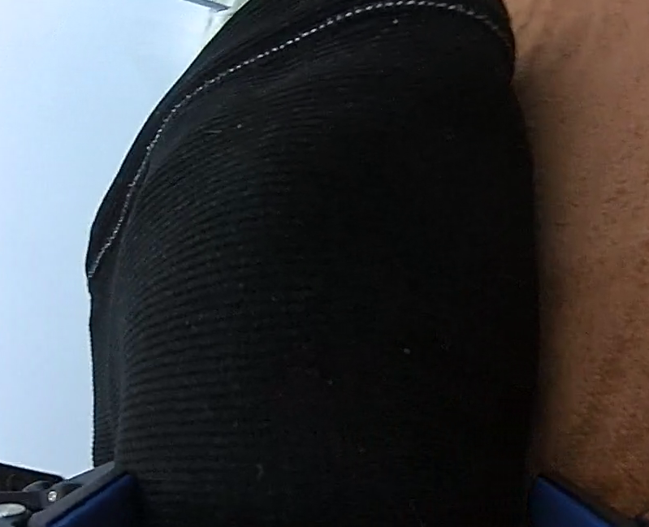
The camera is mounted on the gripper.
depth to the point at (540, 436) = 16 centimetres
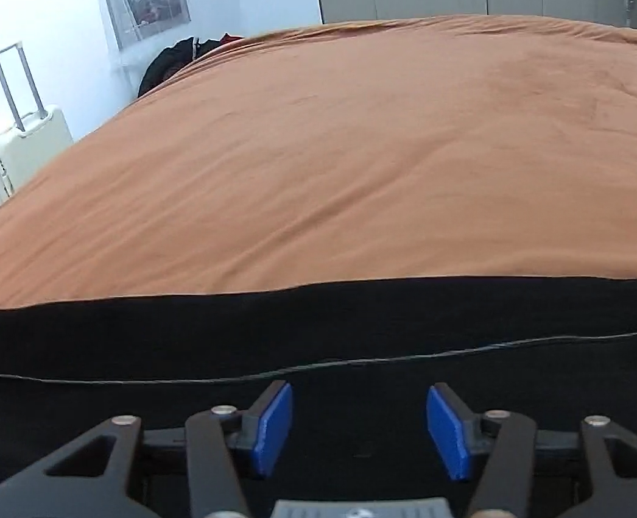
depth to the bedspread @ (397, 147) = 45 centimetres
